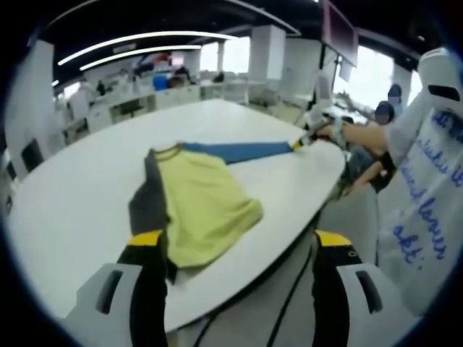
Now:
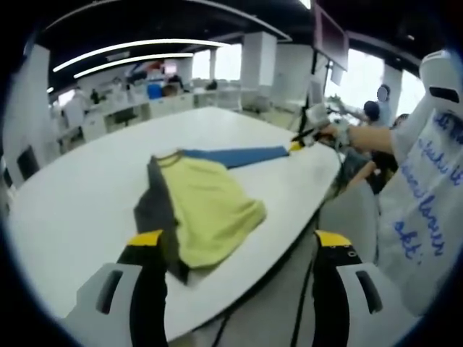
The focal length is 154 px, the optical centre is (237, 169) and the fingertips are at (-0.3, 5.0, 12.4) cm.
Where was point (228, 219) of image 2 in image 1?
[223, 217]
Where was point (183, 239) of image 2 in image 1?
[173, 237]
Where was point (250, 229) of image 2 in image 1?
[245, 229]
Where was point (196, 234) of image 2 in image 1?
[188, 232]
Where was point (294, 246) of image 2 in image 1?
[294, 245]
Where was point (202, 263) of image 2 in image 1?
[192, 263]
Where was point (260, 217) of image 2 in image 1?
[256, 217]
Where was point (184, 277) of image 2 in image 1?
[172, 276]
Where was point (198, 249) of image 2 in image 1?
[188, 248]
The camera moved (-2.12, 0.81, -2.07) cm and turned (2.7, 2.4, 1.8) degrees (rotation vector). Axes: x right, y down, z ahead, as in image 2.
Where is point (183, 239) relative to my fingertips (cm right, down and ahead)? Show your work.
Same point in image 1: (173, 237)
Lens distortion: too large to triangulate
Depth by eye ≈ 26.0 cm
Right of the camera ≈ -10.4 cm
Down from the camera ≈ 13.4 cm
From the fingertips = (right, down, depth) − fingertips = (-10.4, 13.4, 26.0) − (-0.3, 5.0, 12.4) = (-10.1, 8.4, 13.6) cm
Is that point where the fingertips would close? no
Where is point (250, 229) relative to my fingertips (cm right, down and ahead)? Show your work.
Same point in image 1: (245, 229)
Lens distortion: small
With the camera's turn undone = (245, 229) rotated by (-2.7, -2.4, -1.8) degrees = (241, 237)
Disparity in x = 241 − 250 = -9 px, too small to triangulate
Depth by eye ≈ 32.6 cm
Right of the camera ≈ 2.9 cm
Down from the camera ≈ 13.3 cm
From the fingertips = (right, down, depth) − fingertips = (2.9, 13.3, 32.6) − (-0.3, 5.0, 12.4) = (3.2, 8.3, 20.2) cm
Is that point where the fingertips would close? no
